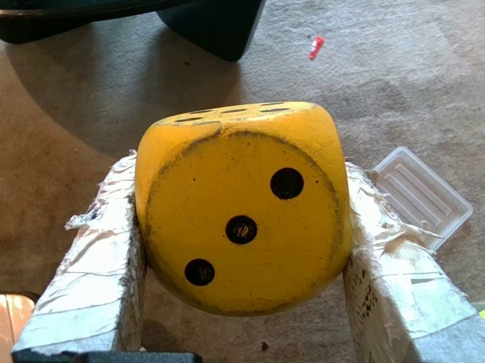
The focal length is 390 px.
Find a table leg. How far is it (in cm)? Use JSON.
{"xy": [217, 21], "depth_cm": 80.9}
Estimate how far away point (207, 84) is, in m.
0.900
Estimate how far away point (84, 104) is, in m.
0.891
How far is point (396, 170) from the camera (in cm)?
77.9
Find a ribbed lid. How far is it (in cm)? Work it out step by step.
Location: (421, 193)
Edge pixels: (384, 158), (455, 231)
Size in pixels = sqrt((455 - 384)**2 + (231 - 158)**2) = 102 px
True size ~ 18.9 cm
Distance = focal length * true size / size in pixels = 390 * 18.9 / 102 = 72.3 cm
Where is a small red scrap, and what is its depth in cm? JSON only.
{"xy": [316, 48], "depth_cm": 90.8}
